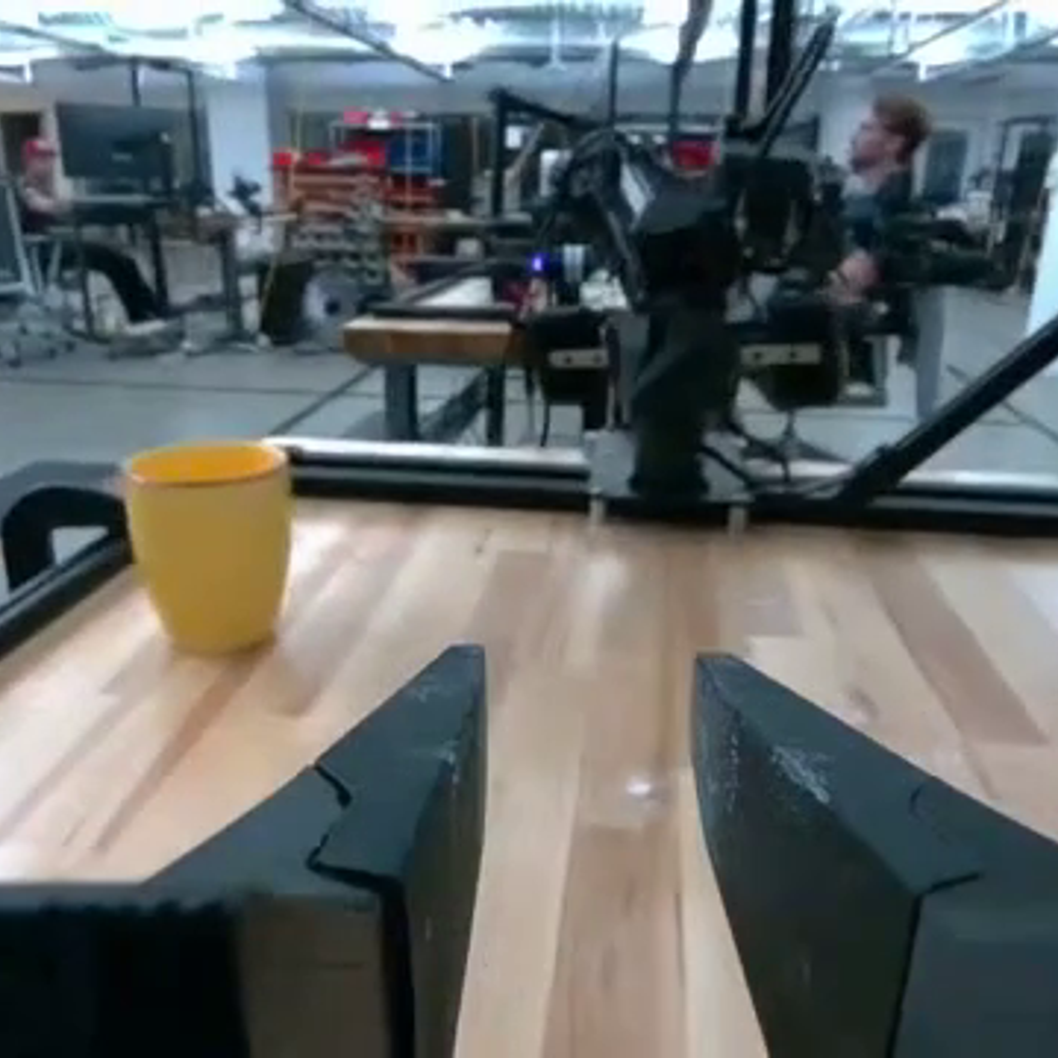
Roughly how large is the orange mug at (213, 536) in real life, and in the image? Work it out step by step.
Physical size ~ 12.1 cm
Opposite edges: (202, 445), (228, 655)
Size in pixels = sqrt((228 - 202)**2 + (655 - 445)**2) = 212 px
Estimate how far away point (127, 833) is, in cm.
37.8
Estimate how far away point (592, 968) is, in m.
0.32
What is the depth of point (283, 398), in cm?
451.5
